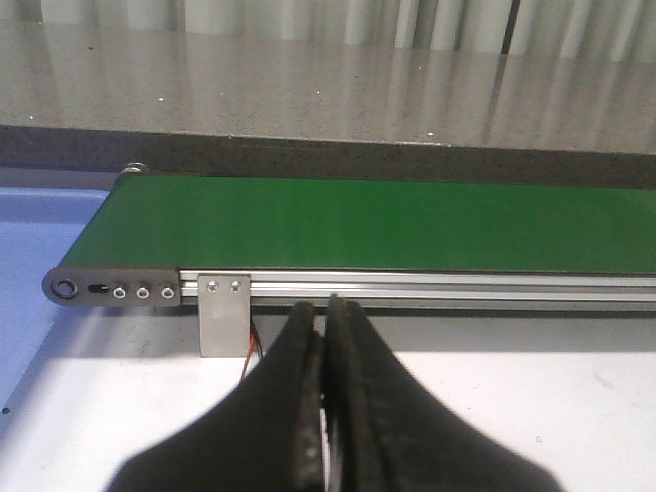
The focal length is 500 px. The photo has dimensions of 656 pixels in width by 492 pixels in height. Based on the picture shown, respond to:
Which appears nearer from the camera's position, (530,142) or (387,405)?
(387,405)

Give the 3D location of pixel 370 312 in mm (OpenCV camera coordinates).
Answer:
(34, 72, 407)

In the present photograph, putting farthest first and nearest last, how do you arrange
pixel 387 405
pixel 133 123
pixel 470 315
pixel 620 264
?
pixel 133 123 → pixel 470 315 → pixel 620 264 → pixel 387 405

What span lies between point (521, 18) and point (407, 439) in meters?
1.201

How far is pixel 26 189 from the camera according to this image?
0.494 metres

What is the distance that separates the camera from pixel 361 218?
0.398 metres

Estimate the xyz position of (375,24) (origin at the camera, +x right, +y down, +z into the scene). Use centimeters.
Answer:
(10.1, -42.9, 108.8)

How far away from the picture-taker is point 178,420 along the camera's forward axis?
1.001 ft

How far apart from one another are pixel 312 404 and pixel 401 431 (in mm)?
20

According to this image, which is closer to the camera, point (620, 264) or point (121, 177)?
point (620, 264)

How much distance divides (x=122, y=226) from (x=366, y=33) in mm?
863

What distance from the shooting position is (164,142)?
0.483m

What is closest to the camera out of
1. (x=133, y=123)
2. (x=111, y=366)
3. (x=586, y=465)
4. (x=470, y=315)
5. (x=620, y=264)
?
(x=586, y=465)

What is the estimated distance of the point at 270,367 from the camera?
8.8 centimetres

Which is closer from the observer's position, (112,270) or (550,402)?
(112,270)

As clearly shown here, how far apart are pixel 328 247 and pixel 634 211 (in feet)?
0.932

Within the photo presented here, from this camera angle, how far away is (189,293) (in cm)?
32.6

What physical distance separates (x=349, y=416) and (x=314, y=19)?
1.103 m

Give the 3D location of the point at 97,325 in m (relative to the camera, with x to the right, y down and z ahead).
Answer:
(-0.169, 0.075, 0.371)

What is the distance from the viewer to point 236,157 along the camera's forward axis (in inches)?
19.53

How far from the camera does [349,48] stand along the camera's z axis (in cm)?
103.6

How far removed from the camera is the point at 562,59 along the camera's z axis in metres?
1.104

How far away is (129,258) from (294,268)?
0.107 meters
